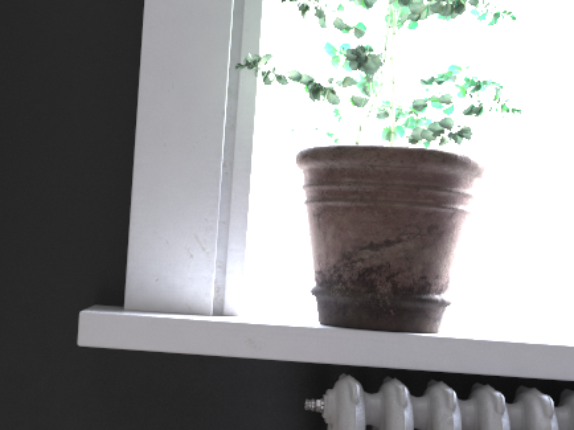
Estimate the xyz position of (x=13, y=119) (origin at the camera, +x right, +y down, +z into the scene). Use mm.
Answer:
(-584, -205, 2481)

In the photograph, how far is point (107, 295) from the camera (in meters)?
2.48

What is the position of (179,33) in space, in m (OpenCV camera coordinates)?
(-0.22, -0.36, 2.37)

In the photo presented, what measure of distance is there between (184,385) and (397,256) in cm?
57

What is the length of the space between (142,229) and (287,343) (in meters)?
0.39

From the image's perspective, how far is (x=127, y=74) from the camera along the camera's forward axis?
2.50 metres

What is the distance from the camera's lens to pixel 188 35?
238cm

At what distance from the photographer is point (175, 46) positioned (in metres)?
2.37

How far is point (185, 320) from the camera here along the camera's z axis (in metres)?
2.20

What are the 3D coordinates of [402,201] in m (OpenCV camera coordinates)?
(0.21, -0.02, 2.21)

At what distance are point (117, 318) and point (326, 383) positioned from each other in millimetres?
541

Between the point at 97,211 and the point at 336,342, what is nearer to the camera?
the point at 336,342

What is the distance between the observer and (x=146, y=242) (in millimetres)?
2353

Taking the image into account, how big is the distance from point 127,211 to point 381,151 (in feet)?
1.98

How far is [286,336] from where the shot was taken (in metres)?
2.21

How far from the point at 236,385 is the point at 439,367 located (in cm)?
48

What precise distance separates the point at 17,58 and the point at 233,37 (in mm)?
468

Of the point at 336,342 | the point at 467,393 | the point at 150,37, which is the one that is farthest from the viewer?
the point at 467,393

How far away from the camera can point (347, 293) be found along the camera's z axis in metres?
2.24

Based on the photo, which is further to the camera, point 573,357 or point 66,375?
point 66,375

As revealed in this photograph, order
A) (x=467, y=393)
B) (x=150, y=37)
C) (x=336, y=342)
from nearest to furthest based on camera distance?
(x=336, y=342) → (x=150, y=37) → (x=467, y=393)

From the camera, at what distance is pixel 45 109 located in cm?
249

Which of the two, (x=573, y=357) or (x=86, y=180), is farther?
(x=86, y=180)
